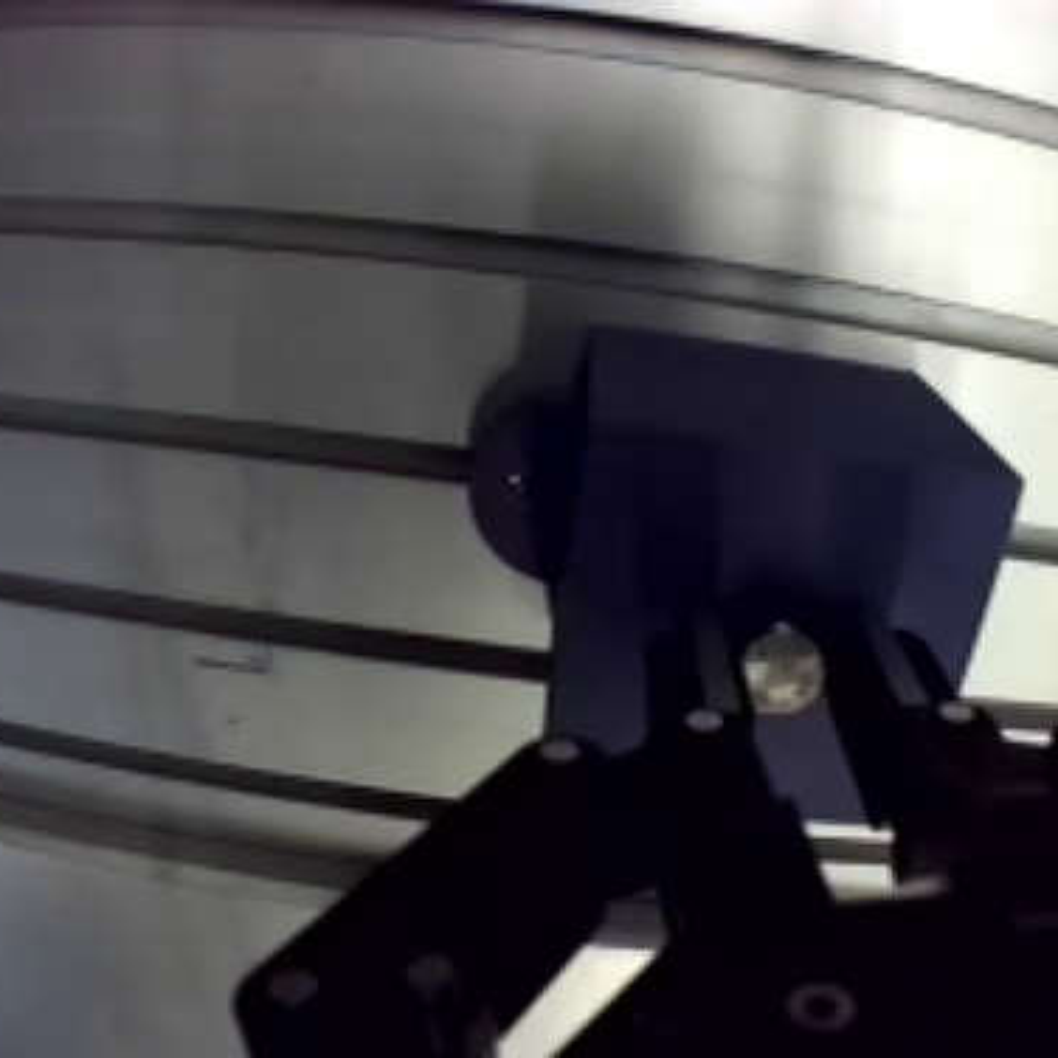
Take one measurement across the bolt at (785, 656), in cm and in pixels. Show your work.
Actual size ≈ 1.5 cm
Edges: (785, 623), (785, 713)
Apparent size = 713 - 623 = 90 px
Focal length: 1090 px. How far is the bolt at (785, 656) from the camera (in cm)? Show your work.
Depth = focal length * actual size / apparent size = 1090 * 1.5 / 90 = 18.2 cm
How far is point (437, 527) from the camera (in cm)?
25.3
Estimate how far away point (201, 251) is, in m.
0.226
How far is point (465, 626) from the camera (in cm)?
26.3
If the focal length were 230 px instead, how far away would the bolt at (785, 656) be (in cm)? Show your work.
Depth = focal length * actual size / apparent size = 230 * 1.5 / 90 = 3.8 cm
